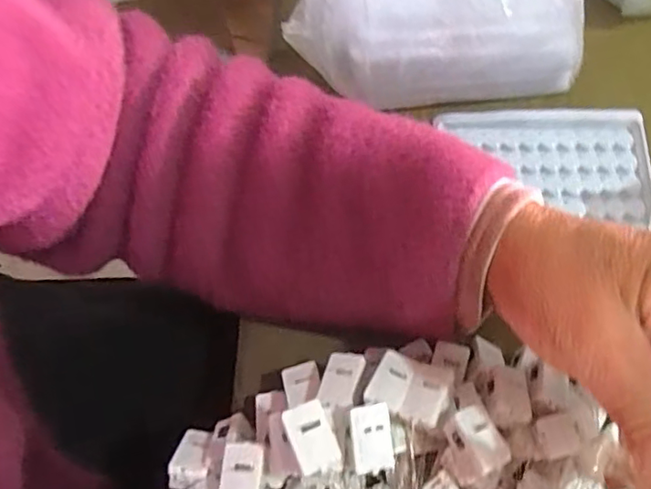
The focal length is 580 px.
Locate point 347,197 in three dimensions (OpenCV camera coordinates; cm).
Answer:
(1.0, -1.9, 24.4)

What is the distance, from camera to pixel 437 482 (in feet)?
0.81

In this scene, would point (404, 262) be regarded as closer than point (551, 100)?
Yes

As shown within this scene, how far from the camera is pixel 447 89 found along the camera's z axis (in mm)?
342

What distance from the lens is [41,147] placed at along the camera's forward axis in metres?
0.26

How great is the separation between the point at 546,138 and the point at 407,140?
132 mm

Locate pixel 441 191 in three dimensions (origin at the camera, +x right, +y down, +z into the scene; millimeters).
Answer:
(47, -21, 226)

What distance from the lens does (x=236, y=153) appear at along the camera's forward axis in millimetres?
272

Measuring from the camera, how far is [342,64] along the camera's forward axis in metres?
0.33

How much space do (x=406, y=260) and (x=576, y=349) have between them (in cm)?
7.7

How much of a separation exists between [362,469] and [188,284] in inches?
5.24

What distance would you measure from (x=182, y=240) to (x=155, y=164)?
0.04 m

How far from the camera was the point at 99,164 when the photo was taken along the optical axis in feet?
0.92

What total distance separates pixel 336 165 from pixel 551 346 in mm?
116

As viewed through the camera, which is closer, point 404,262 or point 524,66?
point 404,262

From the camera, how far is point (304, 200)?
251mm

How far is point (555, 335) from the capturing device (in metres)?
0.19

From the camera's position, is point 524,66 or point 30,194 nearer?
point 30,194

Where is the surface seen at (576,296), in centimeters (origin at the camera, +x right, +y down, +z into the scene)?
(8.6, 1.8, 18.6)

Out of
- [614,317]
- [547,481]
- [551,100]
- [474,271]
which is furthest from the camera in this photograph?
[551,100]

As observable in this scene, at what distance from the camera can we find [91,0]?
0.29m

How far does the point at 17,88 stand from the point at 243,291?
0.12 metres

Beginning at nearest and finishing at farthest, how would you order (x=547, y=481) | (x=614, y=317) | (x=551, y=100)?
(x=614, y=317), (x=547, y=481), (x=551, y=100)
